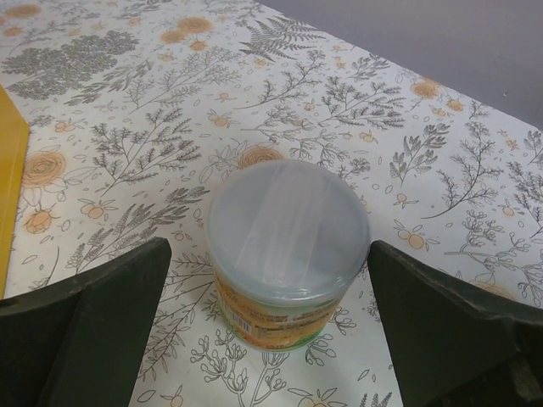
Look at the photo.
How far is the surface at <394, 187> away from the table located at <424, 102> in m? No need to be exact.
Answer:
roughly 0.14 meters
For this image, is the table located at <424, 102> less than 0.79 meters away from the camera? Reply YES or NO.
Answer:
YES
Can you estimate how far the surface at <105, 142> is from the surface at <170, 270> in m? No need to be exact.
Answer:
Straight line: 0.15 meters.
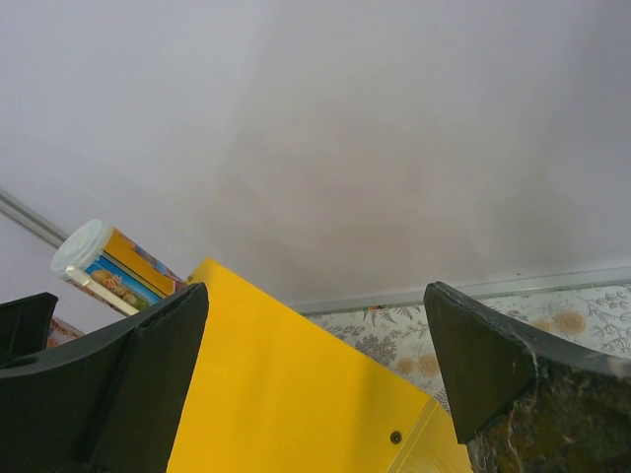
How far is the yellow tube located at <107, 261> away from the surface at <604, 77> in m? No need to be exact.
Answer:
roughly 0.51 meters
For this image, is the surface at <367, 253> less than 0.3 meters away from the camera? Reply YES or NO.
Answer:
NO
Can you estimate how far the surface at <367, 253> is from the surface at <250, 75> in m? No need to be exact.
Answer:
Straight line: 0.35 meters.
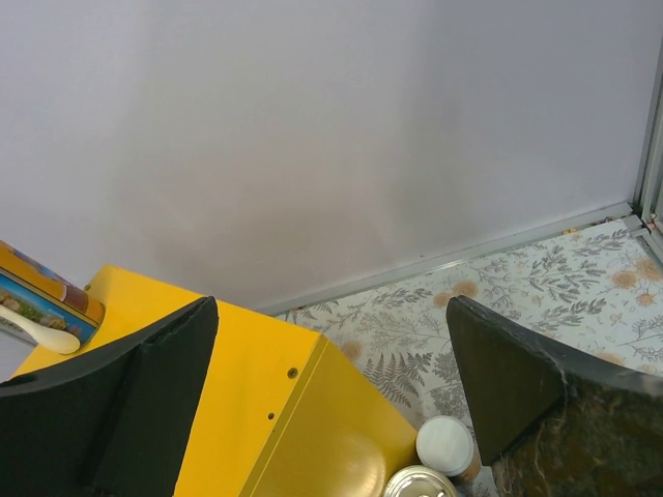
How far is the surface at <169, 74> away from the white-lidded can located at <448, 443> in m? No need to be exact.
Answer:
roughly 0.54 meters
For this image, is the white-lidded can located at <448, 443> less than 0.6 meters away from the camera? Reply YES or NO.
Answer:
YES
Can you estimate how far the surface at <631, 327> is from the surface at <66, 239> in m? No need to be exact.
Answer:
Straight line: 0.86 meters.
